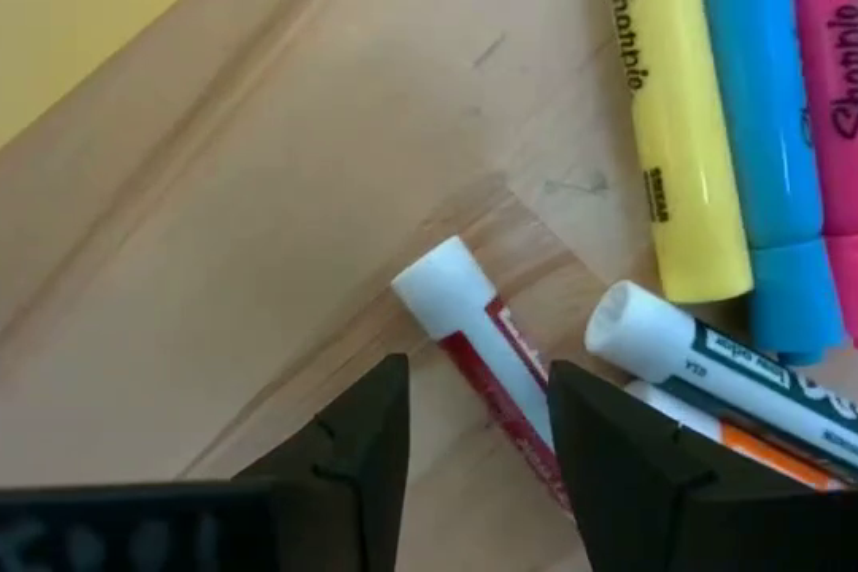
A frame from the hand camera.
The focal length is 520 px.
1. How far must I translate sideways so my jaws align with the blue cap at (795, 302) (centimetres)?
Right 6.8 cm.
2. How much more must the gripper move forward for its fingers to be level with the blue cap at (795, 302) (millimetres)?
Approximately 7 mm.
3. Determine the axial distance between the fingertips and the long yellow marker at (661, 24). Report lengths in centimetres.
Approximately 1.7 cm.
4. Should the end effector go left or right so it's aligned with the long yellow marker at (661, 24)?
Right.
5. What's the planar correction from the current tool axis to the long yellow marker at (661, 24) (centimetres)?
Right 3.4 cm, then up 7.0 cm.
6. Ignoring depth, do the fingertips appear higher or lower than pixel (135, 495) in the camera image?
Higher.
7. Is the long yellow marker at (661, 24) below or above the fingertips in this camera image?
Above.
